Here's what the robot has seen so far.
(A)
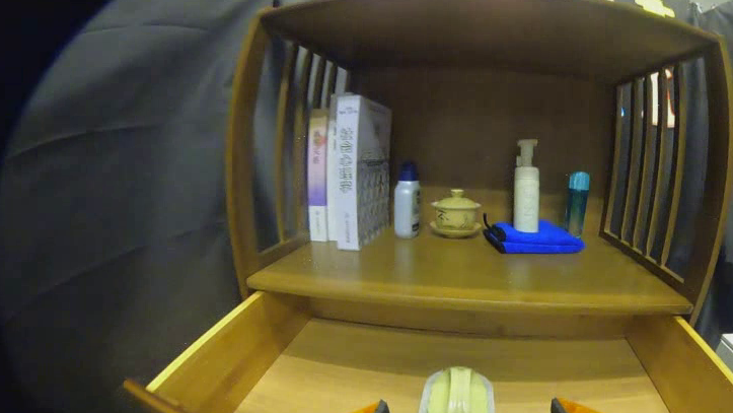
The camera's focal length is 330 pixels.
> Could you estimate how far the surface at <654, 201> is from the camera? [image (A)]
about 0.333 meters
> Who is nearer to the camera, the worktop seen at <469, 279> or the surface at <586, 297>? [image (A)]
the surface at <586, 297>
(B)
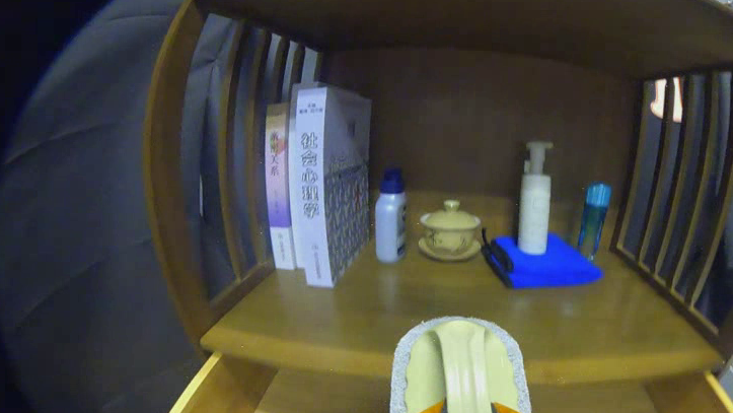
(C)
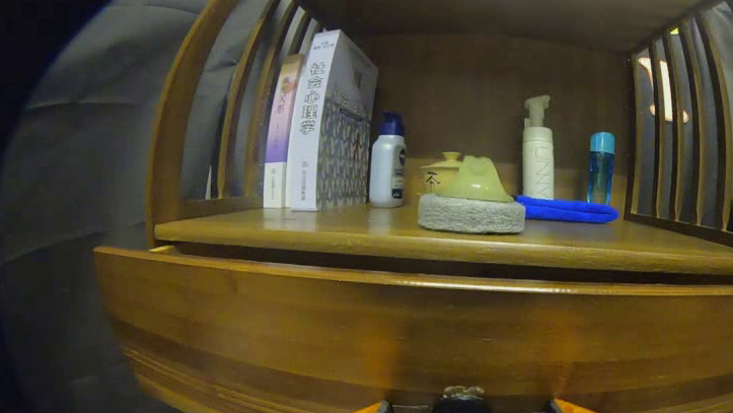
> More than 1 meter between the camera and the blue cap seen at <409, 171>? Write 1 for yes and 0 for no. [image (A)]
0
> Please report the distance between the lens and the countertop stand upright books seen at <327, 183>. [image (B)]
about 0.361 meters
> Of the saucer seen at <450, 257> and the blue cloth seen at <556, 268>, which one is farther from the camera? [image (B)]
the saucer
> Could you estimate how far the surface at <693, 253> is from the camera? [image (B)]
about 0.239 meters
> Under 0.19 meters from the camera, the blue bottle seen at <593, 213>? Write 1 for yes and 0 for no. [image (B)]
0
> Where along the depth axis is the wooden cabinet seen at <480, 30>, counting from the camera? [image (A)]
about 0.392 meters
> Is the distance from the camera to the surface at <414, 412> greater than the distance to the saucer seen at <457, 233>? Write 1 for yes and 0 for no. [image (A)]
0
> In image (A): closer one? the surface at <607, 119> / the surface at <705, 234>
the surface at <705, 234>
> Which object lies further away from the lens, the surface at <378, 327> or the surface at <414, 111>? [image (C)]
the surface at <414, 111>
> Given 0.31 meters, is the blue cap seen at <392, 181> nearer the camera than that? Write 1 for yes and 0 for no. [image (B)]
0
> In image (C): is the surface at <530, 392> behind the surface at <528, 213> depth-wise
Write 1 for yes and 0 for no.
0
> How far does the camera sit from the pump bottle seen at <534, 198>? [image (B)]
about 0.411 meters
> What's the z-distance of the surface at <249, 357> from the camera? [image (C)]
about 0.164 meters
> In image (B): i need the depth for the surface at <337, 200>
about 0.395 meters
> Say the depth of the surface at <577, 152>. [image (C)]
about 0.451 meters
